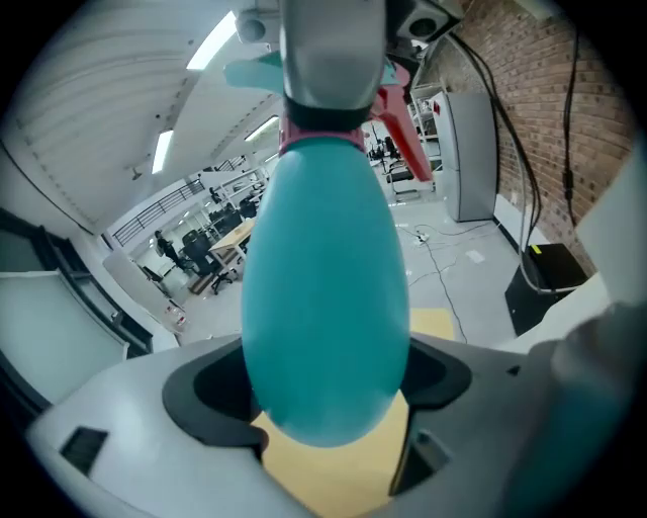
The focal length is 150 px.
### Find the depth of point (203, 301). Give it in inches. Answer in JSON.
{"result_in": 102.1}

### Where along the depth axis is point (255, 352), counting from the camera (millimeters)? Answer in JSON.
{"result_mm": 62}

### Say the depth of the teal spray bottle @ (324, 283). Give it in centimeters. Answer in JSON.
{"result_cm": 5.7}

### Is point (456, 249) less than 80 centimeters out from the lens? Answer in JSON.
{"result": false}

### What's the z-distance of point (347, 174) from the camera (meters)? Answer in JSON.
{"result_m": 0.061}

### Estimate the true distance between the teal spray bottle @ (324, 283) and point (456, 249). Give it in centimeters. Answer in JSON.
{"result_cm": 190.3}

